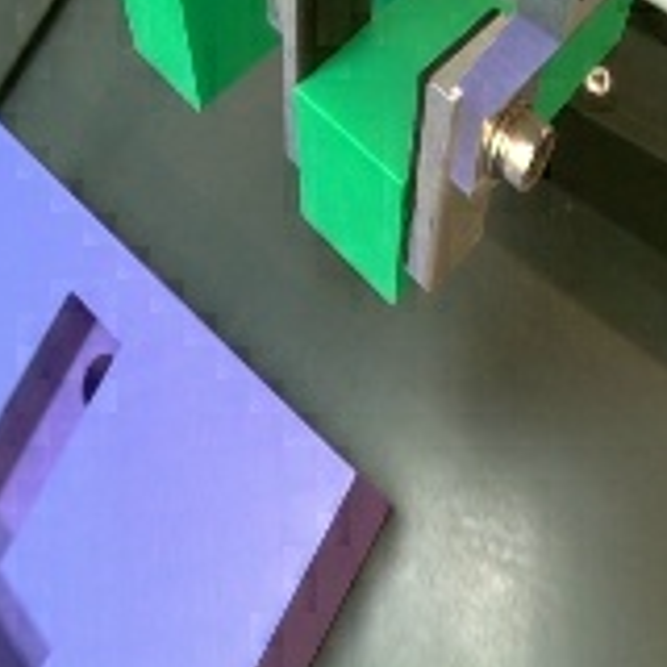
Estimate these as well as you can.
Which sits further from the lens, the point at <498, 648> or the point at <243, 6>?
the point at <498, 648>

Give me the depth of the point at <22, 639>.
approx. 0.276 m

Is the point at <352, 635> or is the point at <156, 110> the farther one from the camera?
the point at <156, 110>

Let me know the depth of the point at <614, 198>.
approx. 0.240 m

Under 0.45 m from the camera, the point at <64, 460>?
yes

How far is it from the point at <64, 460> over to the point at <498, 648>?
approx. 0.165 m

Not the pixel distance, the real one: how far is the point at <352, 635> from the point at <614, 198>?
approx. 0.157 m

